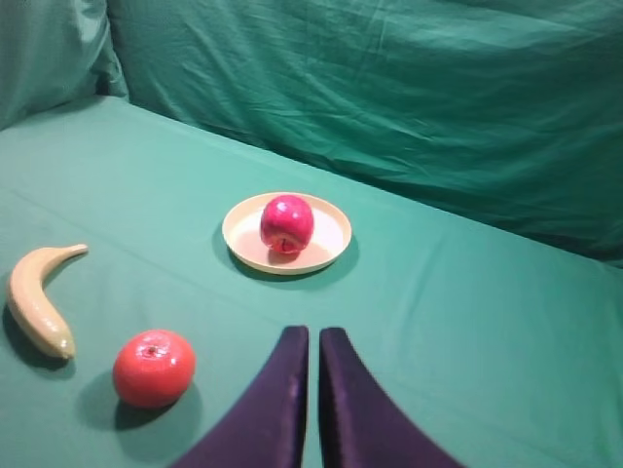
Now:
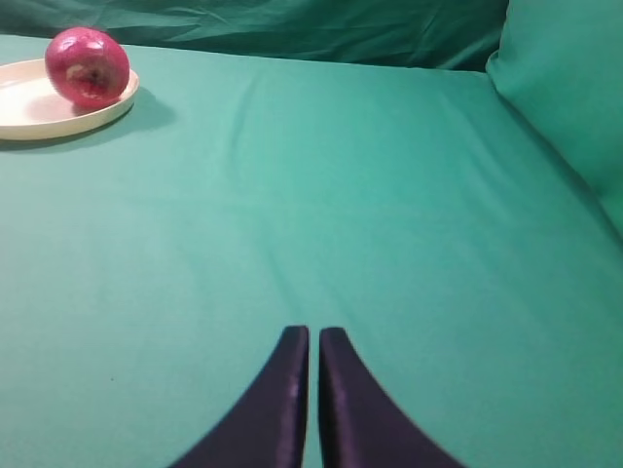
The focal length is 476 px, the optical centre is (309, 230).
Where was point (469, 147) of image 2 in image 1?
[620, 379]
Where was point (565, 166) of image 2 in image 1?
out of view
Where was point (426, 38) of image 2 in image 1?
[613, 233]
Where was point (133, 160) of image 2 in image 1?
[335, 309]
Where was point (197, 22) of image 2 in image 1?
[405, 170]
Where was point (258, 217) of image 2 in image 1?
[416, 400]
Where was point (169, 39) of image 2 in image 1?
[380, 177]
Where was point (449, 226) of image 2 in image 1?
[573, 466]
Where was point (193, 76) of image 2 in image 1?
[391, 224]
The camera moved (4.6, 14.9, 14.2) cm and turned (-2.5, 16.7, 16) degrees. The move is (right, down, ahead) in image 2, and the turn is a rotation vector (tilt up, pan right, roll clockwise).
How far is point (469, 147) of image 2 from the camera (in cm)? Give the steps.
Match in image 1: (620, 379)
Lens distortion: small
Without the rotation = (620, 379) rotated by (2.5, -16.7, -16) degrees = (470, 278)
Parallax in y = 278 - 147 = 131 px
Pixels from centre = 278 - 230 = 48 px
Depth = (focal length * move down - pixels from centre * move ahead) / parallax = (476 * 14.9 - 48 * 14.2) / 131 = (7092.4 - 681.6) / 131 = 6410.8 / 131 = 48.9 cm
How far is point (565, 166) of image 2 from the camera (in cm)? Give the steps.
Match in image 1: out of view, so can't triangulate
Estimated depth ~ 47.4 cm
